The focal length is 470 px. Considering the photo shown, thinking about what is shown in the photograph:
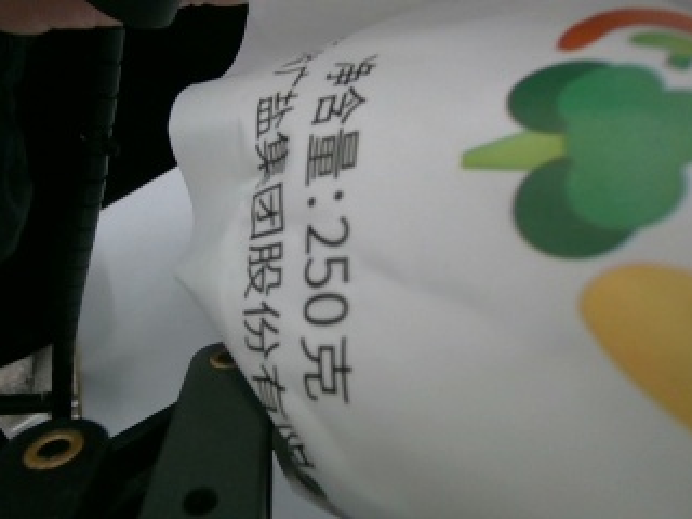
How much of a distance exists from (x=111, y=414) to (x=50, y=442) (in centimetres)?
16.9

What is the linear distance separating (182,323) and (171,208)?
4.52 inches

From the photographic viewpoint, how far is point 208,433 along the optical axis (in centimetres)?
7.1

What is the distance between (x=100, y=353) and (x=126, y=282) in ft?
0.169

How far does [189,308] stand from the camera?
248mm

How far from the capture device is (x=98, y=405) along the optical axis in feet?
0.732

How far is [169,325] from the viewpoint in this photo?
0.800 feet

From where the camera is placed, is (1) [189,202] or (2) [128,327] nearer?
(2) [128,327]

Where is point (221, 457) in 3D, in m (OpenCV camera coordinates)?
(-0.018, 0.029, 0.067)

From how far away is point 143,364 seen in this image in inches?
9.08

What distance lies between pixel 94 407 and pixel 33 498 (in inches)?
7.42

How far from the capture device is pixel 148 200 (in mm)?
344

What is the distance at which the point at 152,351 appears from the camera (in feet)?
0.770

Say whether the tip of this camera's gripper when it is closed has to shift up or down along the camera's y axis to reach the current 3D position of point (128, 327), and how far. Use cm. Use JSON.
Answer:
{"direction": "down", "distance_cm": 3.2}

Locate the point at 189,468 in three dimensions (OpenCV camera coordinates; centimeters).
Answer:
(-2.2, 2.9, 6.5)

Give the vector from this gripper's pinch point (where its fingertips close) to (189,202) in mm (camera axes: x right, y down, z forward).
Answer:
(-111, -47, 210)

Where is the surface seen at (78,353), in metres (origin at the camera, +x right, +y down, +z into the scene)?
(-0.151, 0.053, 0.255)

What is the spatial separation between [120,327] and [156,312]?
0.024 meters

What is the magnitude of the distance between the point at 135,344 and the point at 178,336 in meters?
0.028

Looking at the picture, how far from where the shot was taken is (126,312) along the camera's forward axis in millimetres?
263

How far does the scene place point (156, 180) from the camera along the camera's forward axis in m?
0.364
